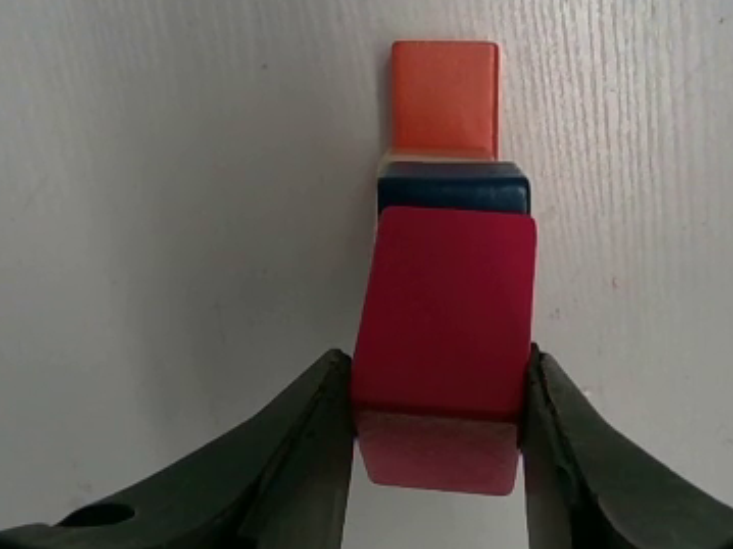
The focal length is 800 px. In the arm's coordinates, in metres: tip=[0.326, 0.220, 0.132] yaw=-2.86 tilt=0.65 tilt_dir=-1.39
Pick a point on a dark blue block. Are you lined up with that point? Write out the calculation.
Dark blue block: at (489, 186)
Spot straight below the gripper: (440, 368)
Error right in the image ≈ 0.012 m
Error up in the image ≈ 0.030 m
Image right, in the arm's axes = (cos(yaw), sin(yaw)) = (cos(-2.86), sin(-2.86)) = (-0.961, -0.278)
Image up, in the arm's axes = (-sin(yaw), cos(yaw)) = (0.278, -0.961)
Move = error right × image right + error up × image up = 0.012 × (-0.961, -0.278) + 0.030 × (0.278, -0.961) = (-0.003, -0.032) m
Target = tip + move = (0.326, 0.220) + (-0.003, -0.032) = (0.323, 0.188) m
Distance to move = √((-0.003)² + (-0.032)²) = 0.032 m
Lined up (within 0.02 m)? 0.032 ≥ 0.02, so no
